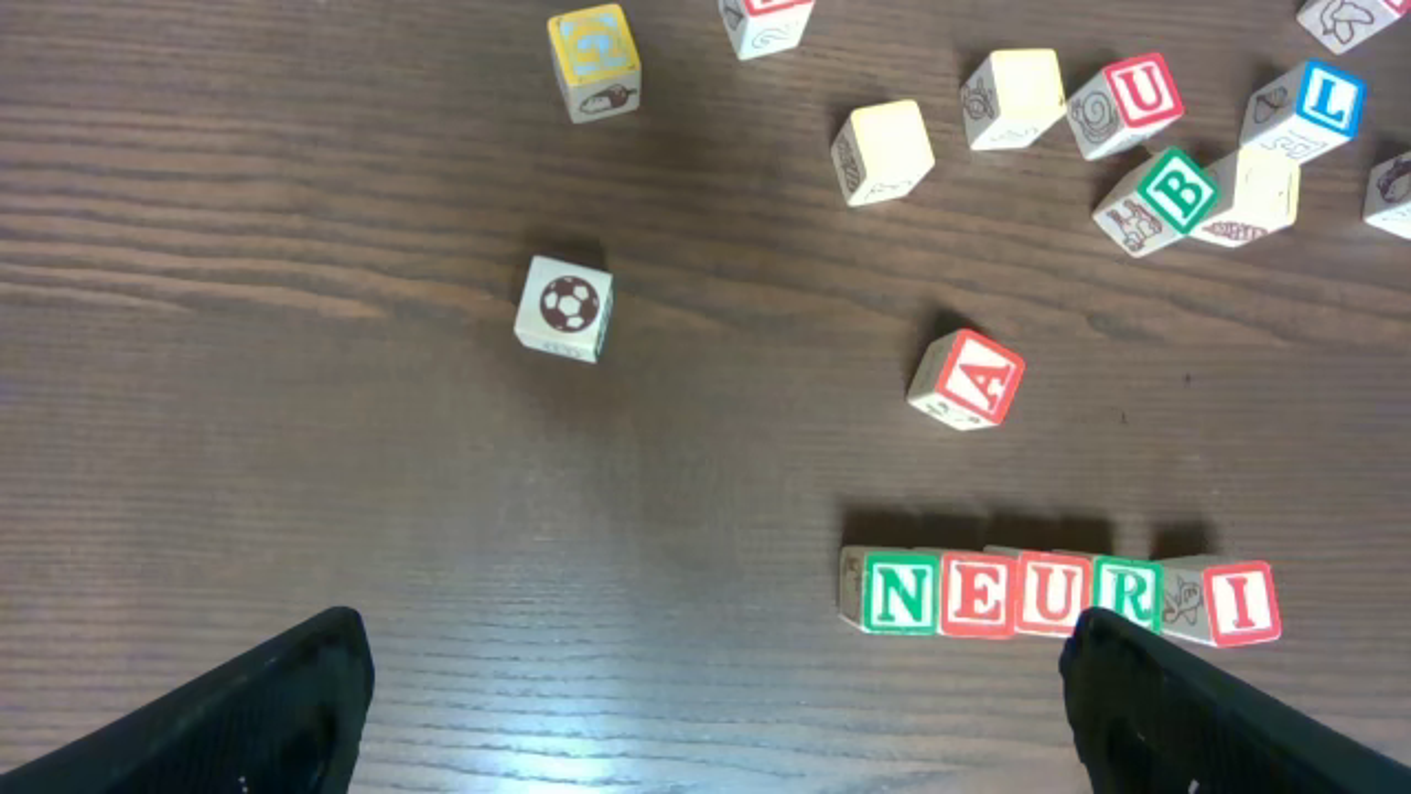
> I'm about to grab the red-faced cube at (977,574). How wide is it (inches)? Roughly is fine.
1 inch
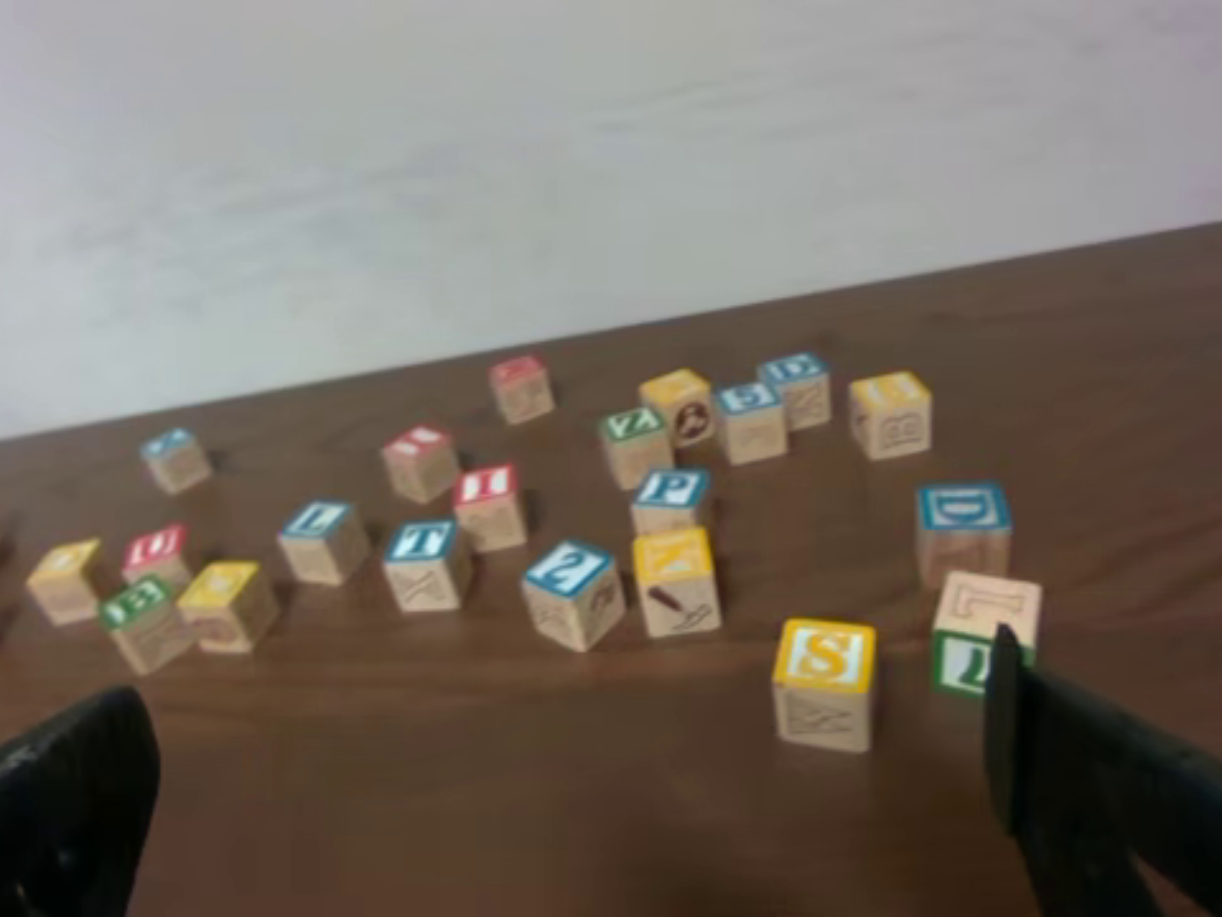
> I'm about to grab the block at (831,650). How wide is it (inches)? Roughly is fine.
1 inch
